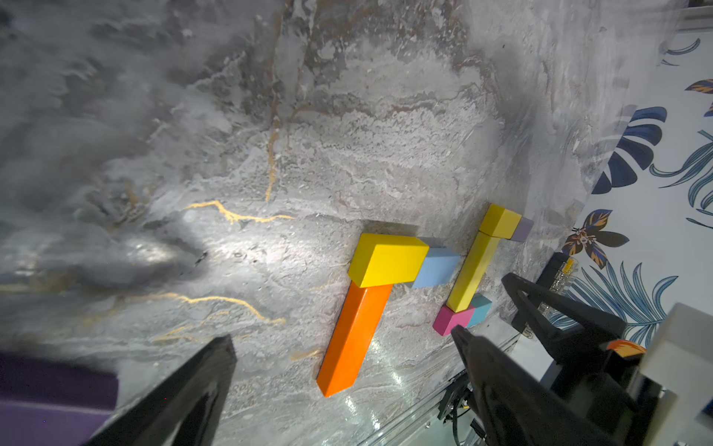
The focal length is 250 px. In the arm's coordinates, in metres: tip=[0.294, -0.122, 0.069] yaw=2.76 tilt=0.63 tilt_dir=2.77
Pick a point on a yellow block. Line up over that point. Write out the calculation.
Yellow block: pixel (387, 261)
Where the gripper would land: (288, 270)
Error right in the picture: about 0.061 m
Error up in the picture: about -0.012 m, ignoring height (the point only appears above the landing spot because of the viewpoint)
Picture right, in the arm's axes = (cos(yaw), sin(yaw)) = (cos(2.76), sin(2.76)) = (-0.928, 0.372)
Picture up, in the arm's axes = (-sin(yaw), cos(yaw)) = (-0.372, -0.928)
Move = error right * picture right + error up * picture up = 0.061 * (-0.928, 0.372) + (-0.012) * (-0.372, -0.928) = (-0.052, 0.034) m
New position = tip + move = (0.294, -0.122) + (-0.052, 0.034) = (0.242, -0.088) m
Length of the move = sqrt((-0.052)^2 + 0.034^2) = 0.062 m
Lined up before the move (within 0.02 m)? 0.062 >= 0.02, so no
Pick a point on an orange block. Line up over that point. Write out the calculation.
Orange block: pixel (365, 302)
Where the gripper would land: (288, 270)
Error right in the picture: about 0.046 m
Error up in the picture: about -0.041 m
Picture right, in the arm's axes = (cos(yaw), sin(yaw)) = (cos(2.76), sin(2.76)) = (-0.928, 0.372)
Picture up, in the arm's axes = (-sin(yaw), cos(yaw)) = (-0.372, -0.928)
Move = error right * picture right + error up * picture up = 0.046 * (-0.928, 0.372) + (-0.041) * (-0.372, -0.928) = (-0.027, 0.055) m
New position = tip + move = (0.294, -0.122) + (-0.027, 0.055) = (0.267, -0.067) m
Length of the move = sqrt((-0.027)^2 + 0.055^2) = 0.061 m
Lined up before the move (within 0.02 m)? 0.061 >= 0.02, so no
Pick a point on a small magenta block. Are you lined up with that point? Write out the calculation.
Small magenta block: pixel (444, 318)
Where the gripper would land: (288, 270)
Error right in the picture: about 0.167 m
Error up in the picture: about -0.141 m
Picture right, in the arm's axes = (cos(yaw), sin(yaw)) = (cos(2.76), sin(2.76)) = (-0.928, 0.372)
Picture up, in the arm's axes = (-sin(yaw), cos(yaw)) = (-0.372, -0.928)
Move = error right * picture right + error up * picture up = 0.167 * (-0.928, 0.372) + (-0.141) * (-0.372, -0.928) = (-0.103, 0.193) m
New position = tip + move = (0.294, -0.122) + (-0.103, 0.193) = (0.191, 0.071) m
Length of the move = sqrt((-0.103)^2 + 0.193^2) = 0.219 m
Lined up (within 0.02 m)? 0.219 >= 0.02, so no
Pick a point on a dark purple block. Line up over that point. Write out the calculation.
Dark purple block: pixel (526, 223)
Where the gripper would land: (288, 270)
Error right in the picture: about 0.303 m
Error up in the picture: about -0.067 m, ignoring height (the point only appears above the landing spot because of the viewpoint)
Picture right, in the arm's axes = (cos(yaw), sin(yaw)) = (cos(2.76), sin(2.76)) = (-0.928, 0.372)
Picture up, in the arm's axes = (-sin(yaw), cos(yaw)) = (-0.372, -0.928)
Move = error right * picture right + error up * picture up = 0.303 * (-0.928, 0.372) + (-0.067) * (-0.372, -0.928) = (-0.256, 0.175) m
New position = tip + move = (0.294, -0.122) + (-0.256, 0.175) = (0.038, 0.053) m
Length of the move = sqrt((-0.256)^2 + 0.175^2) = 0.310 m
Lined up before the move (within 0.02 m)? 0.310 >= 0.02, so no
